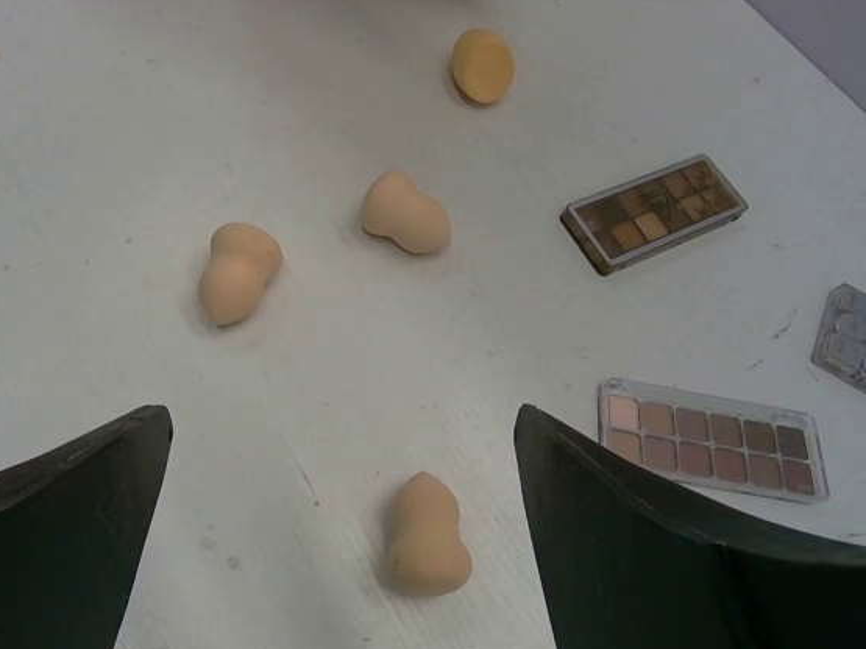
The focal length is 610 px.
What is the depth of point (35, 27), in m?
0.407
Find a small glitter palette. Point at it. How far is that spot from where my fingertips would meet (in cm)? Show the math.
Where the fingertips would meet: pixel (341, 423), depth ≈ 14.9 cm
Small glitter palette: pixel (707, 440), depth ≈ 34.6 cm
Forward = object depth - fingertip depth = 34.6 - 14.9 = 19.7 cm
Right of the fingertips ≈ 20.1 cm
Down from the fingertips ≈ 3.2 cm
Distance = sqrt(forward^2 + right^2 + down^2) = sqrt(19.7^2 + 20.1^2 + 3.2^2) = 28.3 cm
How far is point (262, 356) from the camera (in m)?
0.333
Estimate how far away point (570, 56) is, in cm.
47.0
